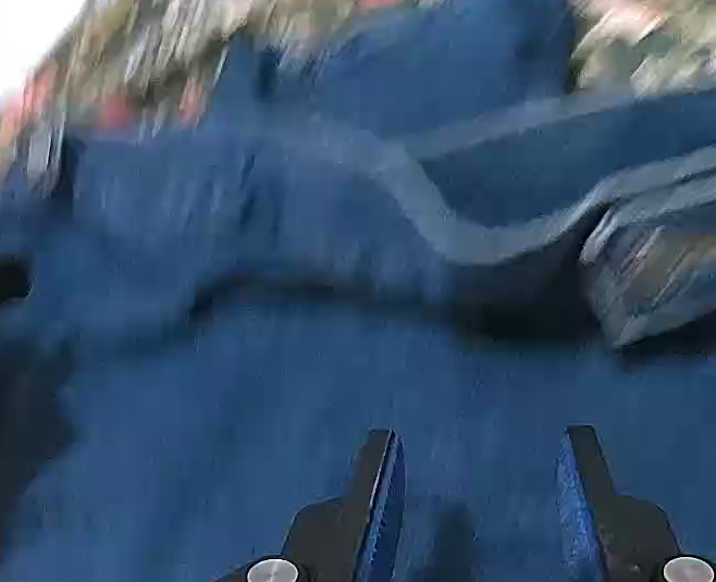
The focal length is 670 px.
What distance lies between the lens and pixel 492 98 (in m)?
0.204

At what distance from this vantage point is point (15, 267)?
0.740ft

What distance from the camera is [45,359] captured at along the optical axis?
0.274 m

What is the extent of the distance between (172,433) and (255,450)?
3.6 centimetres

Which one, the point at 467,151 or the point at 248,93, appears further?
the point at 248,93

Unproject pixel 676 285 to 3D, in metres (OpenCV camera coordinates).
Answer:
(0.080, -0.001, 0.156)

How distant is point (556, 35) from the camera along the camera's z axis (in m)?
0.200

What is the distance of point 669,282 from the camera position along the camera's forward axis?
155mm

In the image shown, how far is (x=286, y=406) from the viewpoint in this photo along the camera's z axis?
0.747ft

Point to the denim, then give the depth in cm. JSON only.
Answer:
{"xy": [582, 406], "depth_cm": 18.5}

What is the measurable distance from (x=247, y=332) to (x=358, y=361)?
49 millimetres

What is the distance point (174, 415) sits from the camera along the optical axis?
0.791ft

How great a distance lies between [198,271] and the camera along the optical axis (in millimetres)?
261

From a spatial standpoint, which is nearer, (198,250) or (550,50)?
(550,50)

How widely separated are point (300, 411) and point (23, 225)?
21.6 centimetres

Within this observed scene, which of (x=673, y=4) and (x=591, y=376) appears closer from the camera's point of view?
(x=591, y=376)

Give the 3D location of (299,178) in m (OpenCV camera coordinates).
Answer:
(-0.021, -0.039, 0.232)

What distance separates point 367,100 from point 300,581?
209 millimetres
